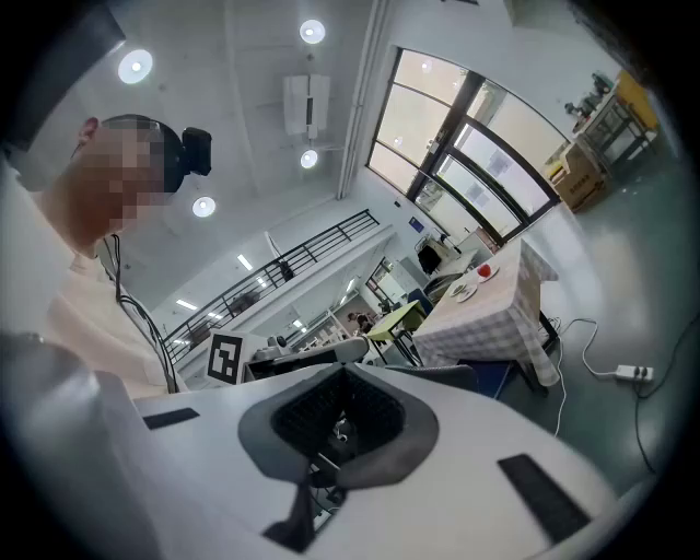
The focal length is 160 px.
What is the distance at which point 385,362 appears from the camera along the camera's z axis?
2790 millimetres

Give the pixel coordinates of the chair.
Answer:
[448, 375]

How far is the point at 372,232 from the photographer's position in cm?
473.1

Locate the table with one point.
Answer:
(499,300)

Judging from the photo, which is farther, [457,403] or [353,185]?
[353,185]

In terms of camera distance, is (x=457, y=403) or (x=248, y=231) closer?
(x=457, y=403)

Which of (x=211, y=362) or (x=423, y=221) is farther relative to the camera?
(x=423, y=221)

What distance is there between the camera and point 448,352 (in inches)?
33.17

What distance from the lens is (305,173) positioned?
4.577 meters

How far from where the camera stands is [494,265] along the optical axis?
2.642 feet

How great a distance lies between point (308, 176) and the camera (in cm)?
477.5

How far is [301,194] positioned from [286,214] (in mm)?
881

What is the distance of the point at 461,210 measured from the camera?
3315 millimetres

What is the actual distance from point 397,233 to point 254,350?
5510 millimetres

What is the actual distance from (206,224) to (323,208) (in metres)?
3.653

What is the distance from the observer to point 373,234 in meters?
4.723

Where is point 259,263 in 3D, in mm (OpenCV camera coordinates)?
(-2695, -612, 4820)

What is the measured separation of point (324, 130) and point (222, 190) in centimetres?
311.0

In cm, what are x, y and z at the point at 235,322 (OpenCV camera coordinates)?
(-245.2, 88.7, 323.2)
